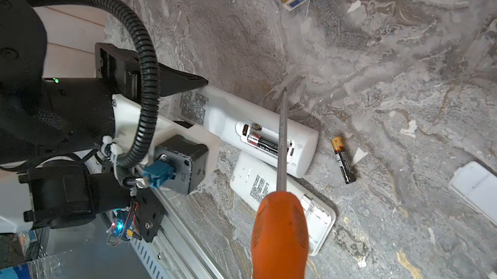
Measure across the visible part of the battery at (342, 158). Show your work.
Real size ≈ 4.3 cm
Edge pixels: (334, 137), (351, 182)
Size in the image = √((351 − 334)² + (182 − 137)²) = 48 px
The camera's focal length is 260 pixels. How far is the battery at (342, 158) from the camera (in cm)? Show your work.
Depth = focal length × real size / size in the image = 260 × 4.3 / 48 = 23.3 cm
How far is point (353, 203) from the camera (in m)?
0.25
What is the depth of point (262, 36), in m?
0.31
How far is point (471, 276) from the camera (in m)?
0.20
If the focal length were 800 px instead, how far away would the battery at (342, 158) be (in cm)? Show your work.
Depth = focal length × real size / size in the image = 800 × 4.3 / 48 = 71.7 cm
